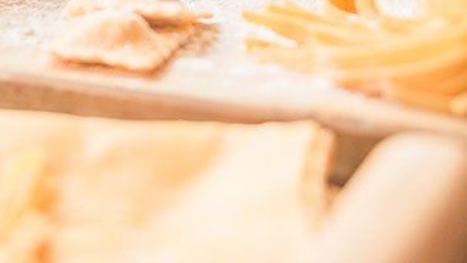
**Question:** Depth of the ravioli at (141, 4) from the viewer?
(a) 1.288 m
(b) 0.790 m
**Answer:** b

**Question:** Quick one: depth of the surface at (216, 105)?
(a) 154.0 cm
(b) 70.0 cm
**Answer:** b

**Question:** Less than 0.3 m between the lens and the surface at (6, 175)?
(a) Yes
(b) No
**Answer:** b

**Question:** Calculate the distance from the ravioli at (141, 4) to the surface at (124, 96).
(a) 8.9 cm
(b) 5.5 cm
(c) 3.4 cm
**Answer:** a

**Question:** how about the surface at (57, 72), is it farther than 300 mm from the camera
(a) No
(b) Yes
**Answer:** b

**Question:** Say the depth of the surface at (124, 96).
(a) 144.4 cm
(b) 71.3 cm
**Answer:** b

